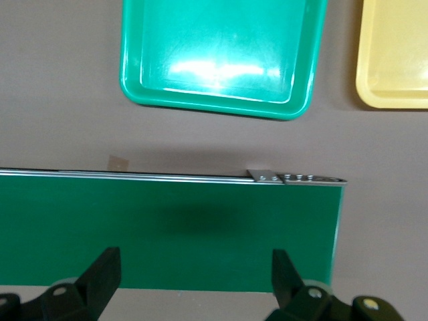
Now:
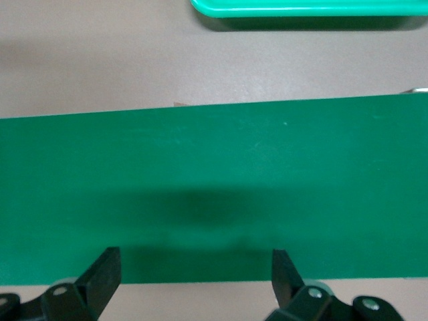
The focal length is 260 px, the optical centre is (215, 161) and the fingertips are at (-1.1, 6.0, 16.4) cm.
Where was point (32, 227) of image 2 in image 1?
out of view
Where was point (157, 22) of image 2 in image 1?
[98, 93]
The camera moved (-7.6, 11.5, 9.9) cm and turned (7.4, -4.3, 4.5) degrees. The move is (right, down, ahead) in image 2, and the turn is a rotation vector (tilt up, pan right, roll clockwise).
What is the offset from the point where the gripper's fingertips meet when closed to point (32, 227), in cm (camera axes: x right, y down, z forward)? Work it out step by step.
Match in image 1: out of view, so can't triangulate
Depth: about 22.6 cm
Right of the camera: about -16.2 cm
Down from the camera: about 5.8 cm
Offset = (right, down, depth) - fingertips = (-16.2, 5.8, 22.6) - (-1.1, 6.0, 16.4) = (-15.1, -0.2, 6.2) cm
Would the fingertips close on that exact spot? no
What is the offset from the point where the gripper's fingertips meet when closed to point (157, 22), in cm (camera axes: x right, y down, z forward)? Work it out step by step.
Match in image 1: (98, 93)
Lens distortion: small
Without the rotation = (98, 93) rotated by (-7.4, 4.3, -4.5) degrees = (120, 137)
Shift in y = 137 - 22 = 115 px
Pixels from centre = 137 - 161 = -24 px
Depth = (focal length * move down - pixels from centre * move ahead) / shift = (260 * 11.5 - (-24) * 9.9) / 115 = (2990 - (-237.6)) / 115 = 3227.6 / 115 = 28.1 cm
Right of the camera: about -6.4 cm
Down from the camera: about -15.2 cm
Offset = (right, down, depth) - fingertips = (-6.4, -15.2, 28.1) - (-1.1, 6.0, 16.4) = (-5.3, -21.2, 11.7) cm
Would the fingertips close on that exact spot? no
